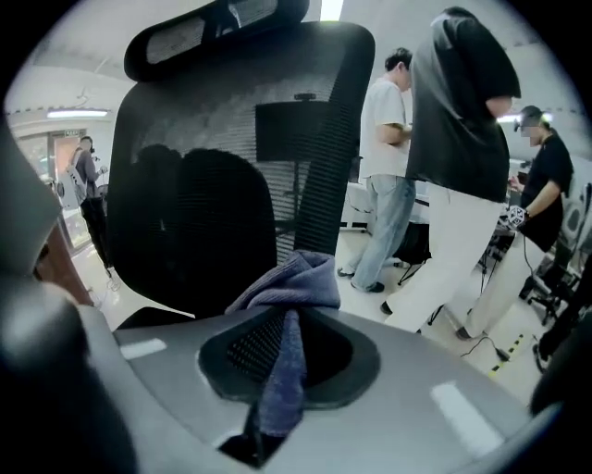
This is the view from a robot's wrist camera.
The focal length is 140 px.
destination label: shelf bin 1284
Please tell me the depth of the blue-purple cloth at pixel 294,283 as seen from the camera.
9.7 cm
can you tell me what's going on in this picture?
a fisheye view shows a black mesh office chair up close, a bluish-purple cloth hanging over an opening in a grey surface, and several people standing around a bright room.
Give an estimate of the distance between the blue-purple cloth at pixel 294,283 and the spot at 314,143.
12.1 cm
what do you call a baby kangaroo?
a joey
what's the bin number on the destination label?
1284
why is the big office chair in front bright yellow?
it isn't yellow, the chair is black.
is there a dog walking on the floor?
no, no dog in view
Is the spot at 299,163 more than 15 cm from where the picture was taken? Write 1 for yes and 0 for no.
0
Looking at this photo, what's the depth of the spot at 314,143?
11.5 cm
